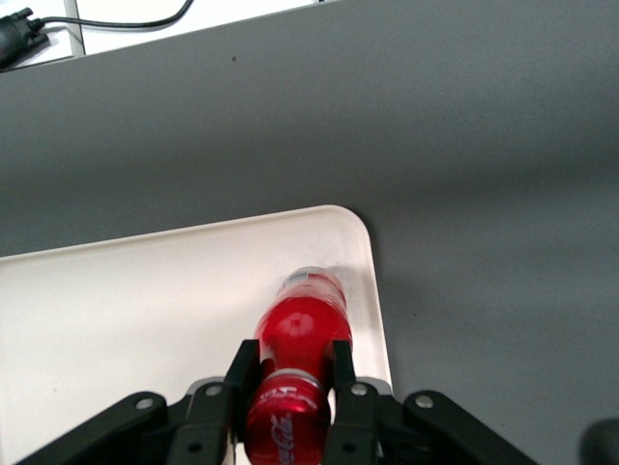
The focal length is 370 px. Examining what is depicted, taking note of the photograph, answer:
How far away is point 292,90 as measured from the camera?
33.1 cm

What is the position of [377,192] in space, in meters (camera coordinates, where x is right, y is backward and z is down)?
(0.055, -0.323, -0.035)

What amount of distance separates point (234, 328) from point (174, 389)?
77 mm

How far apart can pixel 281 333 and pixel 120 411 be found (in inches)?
2.55

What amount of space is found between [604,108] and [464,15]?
142mm

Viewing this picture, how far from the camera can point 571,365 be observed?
30.7cm

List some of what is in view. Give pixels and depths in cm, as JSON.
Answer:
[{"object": "tray", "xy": [127, 301], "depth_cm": 33.5}, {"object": "coke bottle", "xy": [302, 334], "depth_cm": 14.8}]

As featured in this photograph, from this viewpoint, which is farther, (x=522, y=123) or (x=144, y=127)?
(x=144, y=127)

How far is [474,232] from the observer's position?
0.316 m

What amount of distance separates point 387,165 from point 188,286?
0.205 meters

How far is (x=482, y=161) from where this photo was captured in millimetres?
317

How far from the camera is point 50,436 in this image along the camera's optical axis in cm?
33.7

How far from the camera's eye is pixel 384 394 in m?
0.108

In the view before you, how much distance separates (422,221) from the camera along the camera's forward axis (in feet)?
1.048

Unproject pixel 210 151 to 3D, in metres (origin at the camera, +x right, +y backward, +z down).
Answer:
(-0.093, -0.334, -0.073)

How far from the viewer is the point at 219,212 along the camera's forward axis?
33.2 cm

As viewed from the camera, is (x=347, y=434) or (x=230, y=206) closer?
(x=347, y=434)

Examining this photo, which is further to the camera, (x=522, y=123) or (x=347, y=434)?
(x=522, y=123)
